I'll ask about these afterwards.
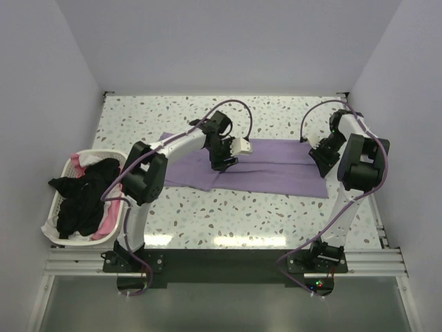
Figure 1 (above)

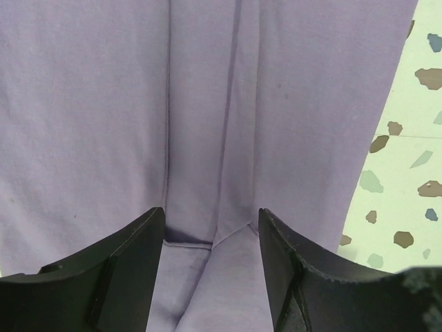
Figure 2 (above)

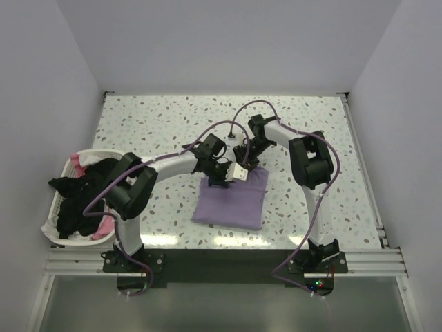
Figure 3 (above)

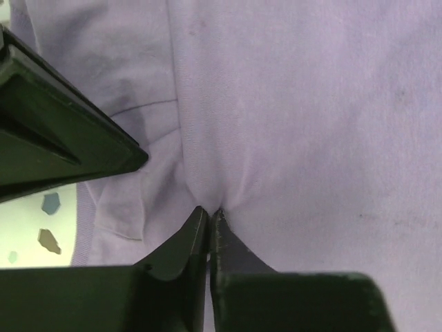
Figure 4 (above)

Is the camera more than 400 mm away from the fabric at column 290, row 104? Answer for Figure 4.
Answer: no
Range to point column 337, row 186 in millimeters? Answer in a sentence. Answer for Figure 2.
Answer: It's roughly 175 mm from the lens.
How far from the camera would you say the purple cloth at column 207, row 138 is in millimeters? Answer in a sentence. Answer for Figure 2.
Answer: It's 166 mm away.
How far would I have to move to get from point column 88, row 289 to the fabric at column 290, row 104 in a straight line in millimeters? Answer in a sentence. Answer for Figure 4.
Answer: It's about 135 mm.
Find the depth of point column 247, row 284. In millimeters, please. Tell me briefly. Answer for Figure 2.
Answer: Roughly 193 mm from the viewpoint.
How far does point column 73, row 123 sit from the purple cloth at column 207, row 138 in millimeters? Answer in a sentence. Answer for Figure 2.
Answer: That's roughly 82 mm.
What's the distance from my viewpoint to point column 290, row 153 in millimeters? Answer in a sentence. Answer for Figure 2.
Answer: The camera is 168 mm from point column 290, row 153.
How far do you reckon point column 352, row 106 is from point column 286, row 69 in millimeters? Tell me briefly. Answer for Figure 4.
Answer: Around 40 mm, point to point.
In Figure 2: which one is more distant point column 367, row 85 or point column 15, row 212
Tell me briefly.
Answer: Point column 15, row 212.
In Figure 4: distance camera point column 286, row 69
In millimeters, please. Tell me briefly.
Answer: 144 mm from the camera.
